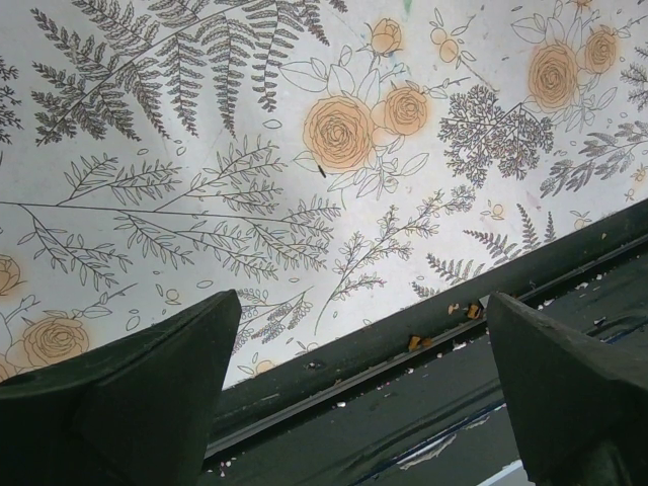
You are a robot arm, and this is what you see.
Query: What distance is there between the point at (x=446, y=113) and the point at (x=482, y=357)?
A. 16.7 cm B. 8.6 cm
Result: A. 16.7 cm
Query: Let me check the distance from the point at (x=614, y=191) to the point at (x=313, y=196).
A. 22.3 cm B. 45.0 cm C. 90.5 cm D. 182.2 cm
Result: A. 22.3 cm
Query: Find the depth of the point at (x=614, y=191).
A. 55.8 cm B. 29.5 cm
Result: B. 29.5 cm
Query: Need depth of the point at (x=642, y=232) from the camera.
A. 33.3 cm B. 15.7 cm C. 48.4 cm D. 22.8 cm
Result: A. 33.3 cm
Query: Calculate the distance from the point at (x=420, y=287) to the point at (x=642, y=232).
A. 39.0 cm B. 6.5 cm C. 11.8 cm D. 21.5 cm
Result: D. 21.5 cm
